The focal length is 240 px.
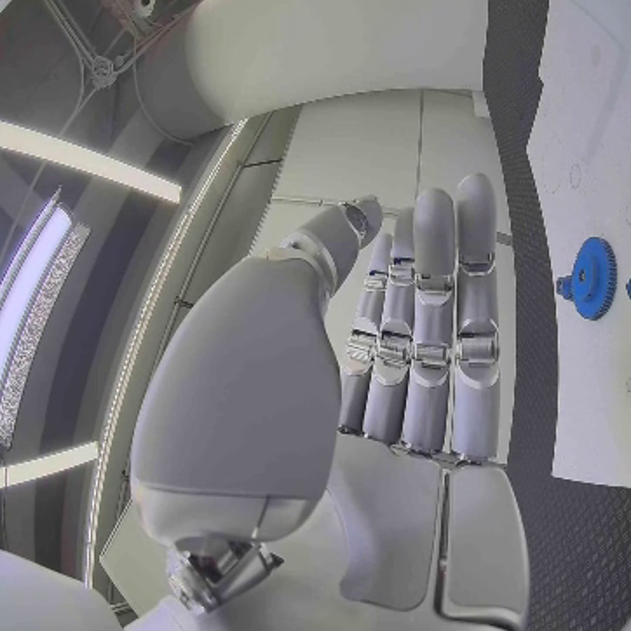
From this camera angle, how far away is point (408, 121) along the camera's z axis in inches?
49.78

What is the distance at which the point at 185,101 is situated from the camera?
1397 millimetres

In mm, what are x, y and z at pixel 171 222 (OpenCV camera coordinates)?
(-1071, -542, 1518)

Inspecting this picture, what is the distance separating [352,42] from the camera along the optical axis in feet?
3.109

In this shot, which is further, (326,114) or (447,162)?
(326,114)

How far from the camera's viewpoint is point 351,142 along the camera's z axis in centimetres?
134.4

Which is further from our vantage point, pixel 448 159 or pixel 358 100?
pixel 358 100

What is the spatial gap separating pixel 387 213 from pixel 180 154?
1873 millimetres

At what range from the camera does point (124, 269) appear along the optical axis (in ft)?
4.883

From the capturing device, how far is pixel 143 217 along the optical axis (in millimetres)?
1568

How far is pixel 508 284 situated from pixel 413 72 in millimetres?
1056

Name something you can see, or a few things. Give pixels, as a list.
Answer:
- gear [593, 278]

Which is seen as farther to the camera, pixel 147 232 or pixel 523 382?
pixel 147 232

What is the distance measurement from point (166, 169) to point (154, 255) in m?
0.695

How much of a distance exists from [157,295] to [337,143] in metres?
1.516

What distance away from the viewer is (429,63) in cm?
91.2

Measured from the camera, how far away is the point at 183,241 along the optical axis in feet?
5.518

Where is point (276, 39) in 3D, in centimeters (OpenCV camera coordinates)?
(-23.5, -128.4, 100.0)
